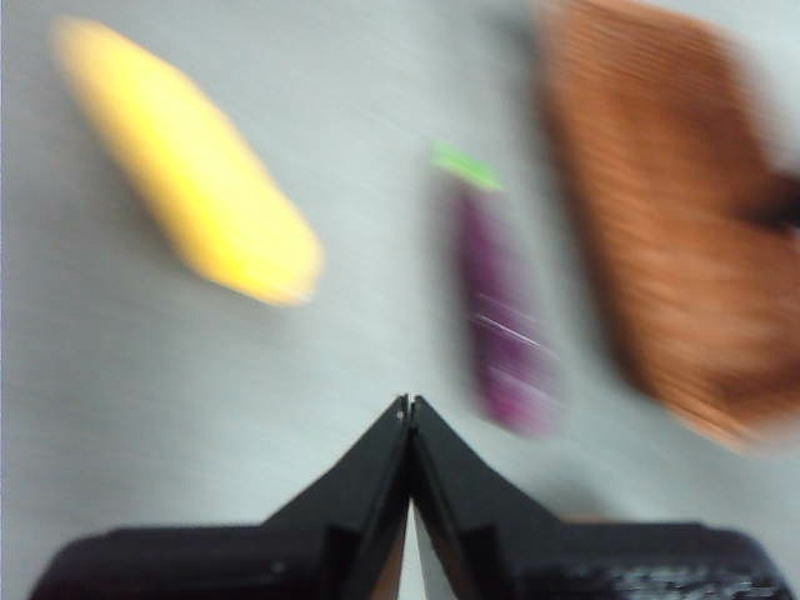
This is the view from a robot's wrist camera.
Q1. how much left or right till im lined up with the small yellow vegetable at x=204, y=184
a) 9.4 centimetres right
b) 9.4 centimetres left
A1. b

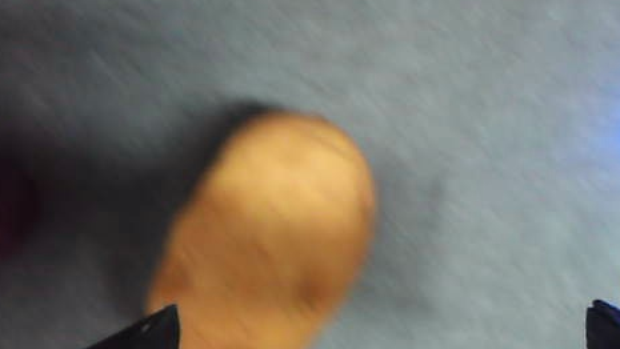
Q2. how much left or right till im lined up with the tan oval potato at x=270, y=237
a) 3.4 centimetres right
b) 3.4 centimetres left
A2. b

